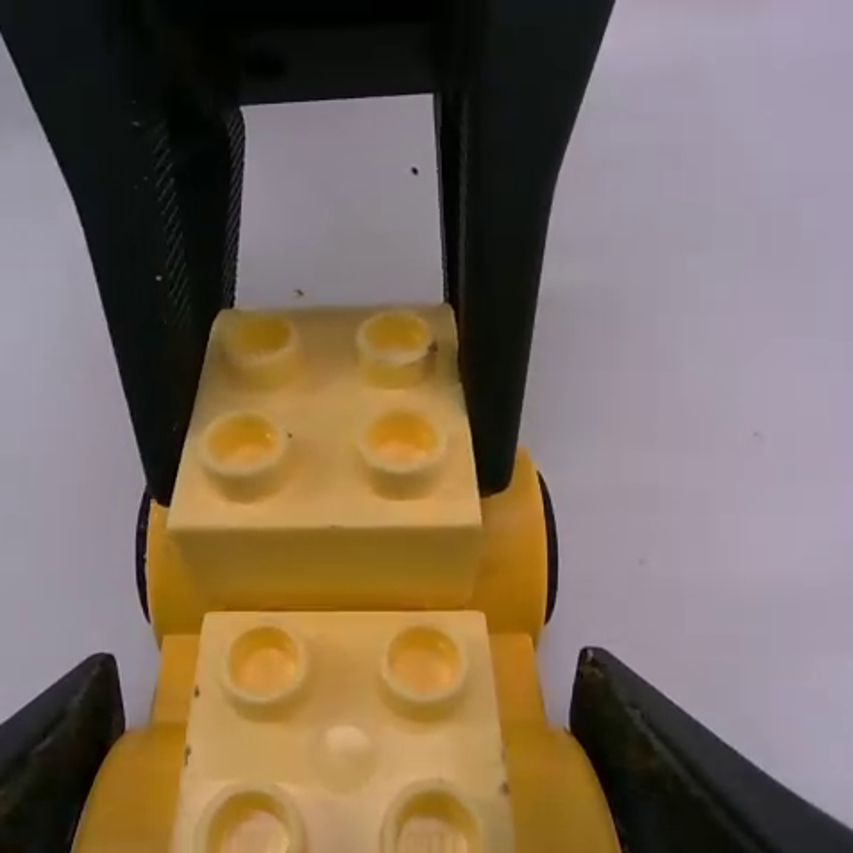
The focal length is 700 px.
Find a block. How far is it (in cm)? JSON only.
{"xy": [346, 735], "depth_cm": 6.9}
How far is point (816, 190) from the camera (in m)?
0.213
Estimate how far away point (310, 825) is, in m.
0.065
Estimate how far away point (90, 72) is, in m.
0.072
